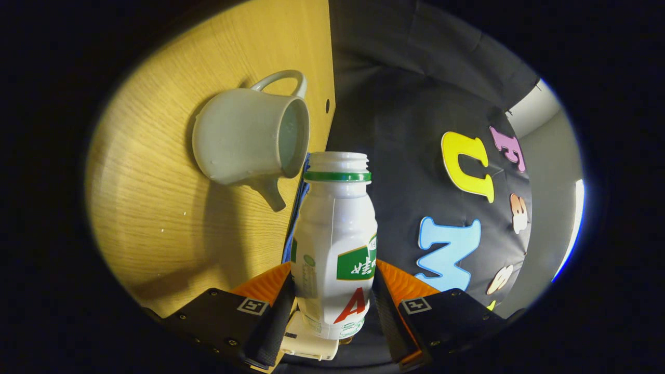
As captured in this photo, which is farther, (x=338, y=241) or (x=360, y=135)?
(x=360, y=135)

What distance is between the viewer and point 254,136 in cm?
7.0

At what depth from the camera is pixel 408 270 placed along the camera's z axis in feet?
1.389

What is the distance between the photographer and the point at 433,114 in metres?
0.564

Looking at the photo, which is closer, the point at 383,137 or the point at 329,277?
the point at 329,277

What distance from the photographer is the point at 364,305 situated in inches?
3.70

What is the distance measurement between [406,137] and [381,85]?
38.2cm

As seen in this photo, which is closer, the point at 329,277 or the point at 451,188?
the point at 329,277

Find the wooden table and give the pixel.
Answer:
(155, 197)

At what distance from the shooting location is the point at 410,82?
63.3cm

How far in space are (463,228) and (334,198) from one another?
0.589 metres

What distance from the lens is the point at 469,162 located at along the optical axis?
1.615 feet

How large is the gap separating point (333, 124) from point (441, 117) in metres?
0.493

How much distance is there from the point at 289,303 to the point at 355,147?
54.0 cm

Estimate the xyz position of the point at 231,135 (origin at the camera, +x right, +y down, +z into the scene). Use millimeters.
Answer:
(-53, -33, 70)

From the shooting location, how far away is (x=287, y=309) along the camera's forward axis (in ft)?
0.275

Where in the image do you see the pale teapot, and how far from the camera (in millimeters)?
(244, 140), 71 millimeters

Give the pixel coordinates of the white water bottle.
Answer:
(335, 244)

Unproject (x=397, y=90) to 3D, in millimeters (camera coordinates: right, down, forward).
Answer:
(308, -550, 617)

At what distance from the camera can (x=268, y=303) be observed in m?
0.064
